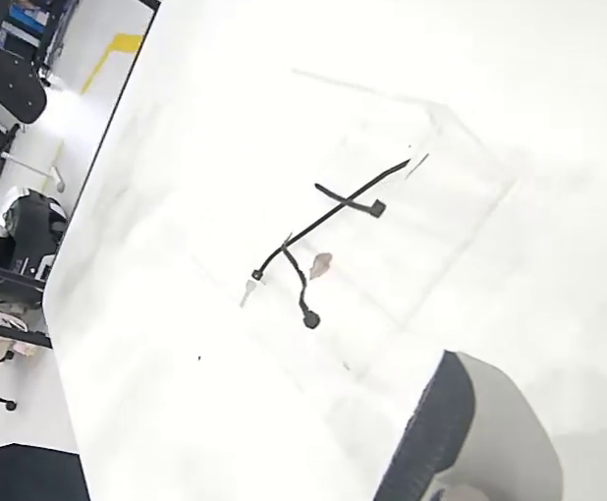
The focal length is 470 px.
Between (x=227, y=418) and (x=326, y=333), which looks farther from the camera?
(x=227, y=418)

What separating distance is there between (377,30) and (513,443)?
0.232 metres

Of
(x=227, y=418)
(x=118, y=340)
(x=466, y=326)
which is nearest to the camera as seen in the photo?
(x=466, y=326)

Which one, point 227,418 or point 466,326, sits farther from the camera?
point 227,418

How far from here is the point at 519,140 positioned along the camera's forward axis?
0.617 ft

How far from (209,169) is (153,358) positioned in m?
0.141

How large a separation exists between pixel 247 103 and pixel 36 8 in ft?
14.466

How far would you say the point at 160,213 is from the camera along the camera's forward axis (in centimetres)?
37.4

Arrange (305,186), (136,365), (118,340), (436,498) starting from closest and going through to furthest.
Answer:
(436,498) < (305,186) < (136,365) < (118,340)

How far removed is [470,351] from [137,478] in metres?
0.227

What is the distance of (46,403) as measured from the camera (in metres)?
1.874

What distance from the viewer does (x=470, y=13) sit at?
0.745 feet

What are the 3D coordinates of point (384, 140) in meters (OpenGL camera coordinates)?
(0.035, 0.046, -0.234)

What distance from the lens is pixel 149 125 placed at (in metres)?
0.450

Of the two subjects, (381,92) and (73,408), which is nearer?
(381,92)

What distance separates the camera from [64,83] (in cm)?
361.3

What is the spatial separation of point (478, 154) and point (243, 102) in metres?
0.189

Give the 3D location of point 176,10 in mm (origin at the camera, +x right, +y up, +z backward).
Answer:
(-128, 235, -489)

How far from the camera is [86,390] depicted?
37.0cm

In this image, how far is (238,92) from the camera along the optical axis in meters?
0.348

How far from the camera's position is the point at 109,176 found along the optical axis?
48.8 centimetres

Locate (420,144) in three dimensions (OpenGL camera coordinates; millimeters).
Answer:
(47, 41, -218)

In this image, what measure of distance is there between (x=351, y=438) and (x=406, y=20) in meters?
0.200
